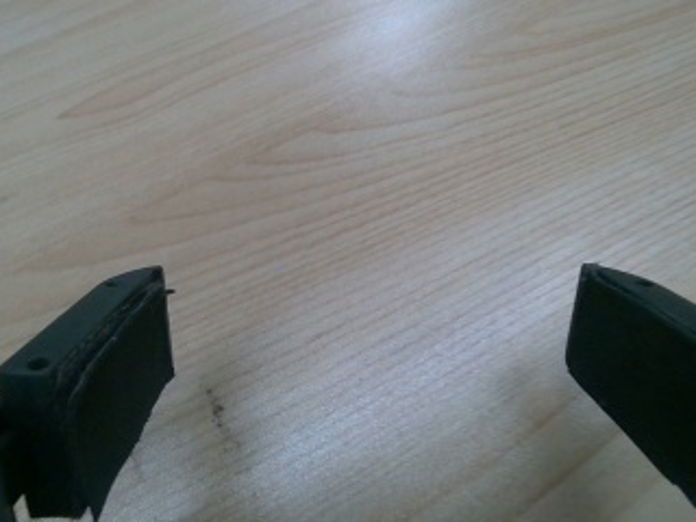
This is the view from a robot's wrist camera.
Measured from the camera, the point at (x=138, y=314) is 77 mm away.
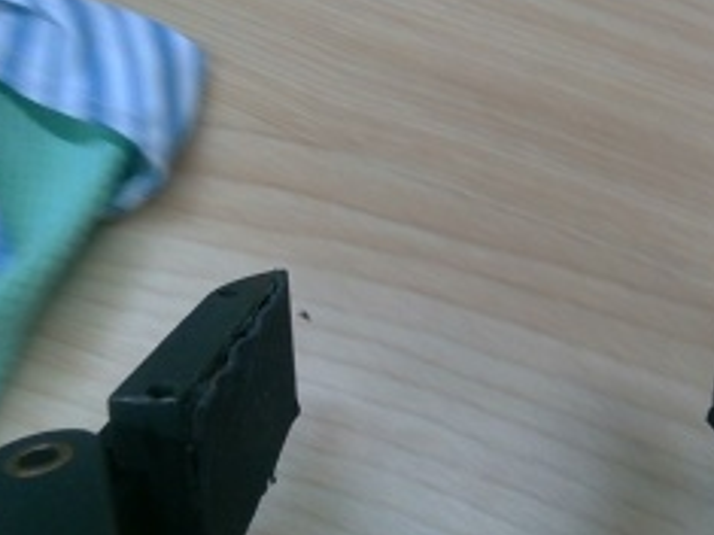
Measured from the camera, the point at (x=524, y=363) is 121 mm away.
